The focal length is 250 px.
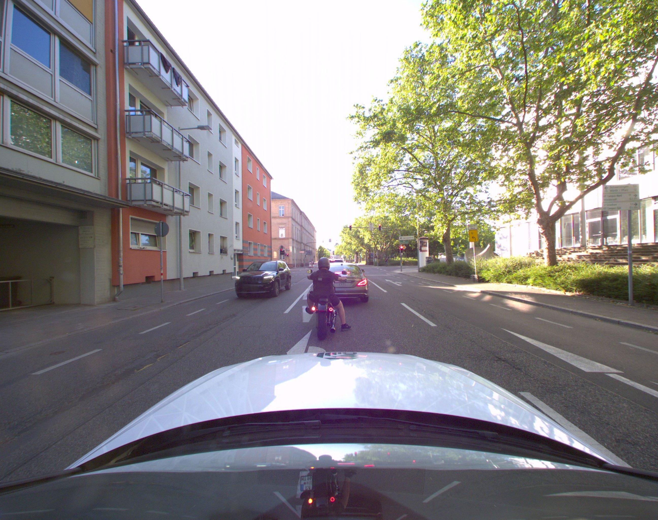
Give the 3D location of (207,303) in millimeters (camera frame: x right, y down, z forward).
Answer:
(-4909, 1735, 9595)

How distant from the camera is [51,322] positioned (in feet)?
21.9

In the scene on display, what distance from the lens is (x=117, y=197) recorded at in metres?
9.63

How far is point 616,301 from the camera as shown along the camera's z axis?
303 inches

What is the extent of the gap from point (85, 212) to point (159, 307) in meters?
4.36

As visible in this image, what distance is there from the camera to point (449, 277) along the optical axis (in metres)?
18.4

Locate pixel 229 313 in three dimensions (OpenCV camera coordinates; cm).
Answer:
(-322, 168, 764)

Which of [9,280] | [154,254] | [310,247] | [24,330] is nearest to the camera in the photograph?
[24,330]

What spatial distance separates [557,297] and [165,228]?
14.9m

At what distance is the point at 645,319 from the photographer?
5787 mm

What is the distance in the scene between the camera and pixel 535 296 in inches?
365

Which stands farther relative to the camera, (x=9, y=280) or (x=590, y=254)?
(x=590, y=254)

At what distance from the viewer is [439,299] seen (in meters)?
9.37

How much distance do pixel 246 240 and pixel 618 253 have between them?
26476 mm

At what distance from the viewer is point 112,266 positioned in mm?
9475

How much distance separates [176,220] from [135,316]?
7.00 m

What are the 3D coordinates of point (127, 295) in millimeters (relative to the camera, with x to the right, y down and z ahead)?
(-8509, 1490, 10145)

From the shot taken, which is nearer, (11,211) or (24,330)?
(24,330)

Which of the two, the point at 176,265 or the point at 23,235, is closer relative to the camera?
the point at 23,235

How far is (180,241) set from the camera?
43.2ft

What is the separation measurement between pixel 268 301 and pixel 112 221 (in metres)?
6.75

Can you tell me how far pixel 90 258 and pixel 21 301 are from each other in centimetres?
284

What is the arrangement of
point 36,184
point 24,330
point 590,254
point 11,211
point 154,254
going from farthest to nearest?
point 590,254 → point 154,254 → point 11,211 → point 36,184 → point 24,330
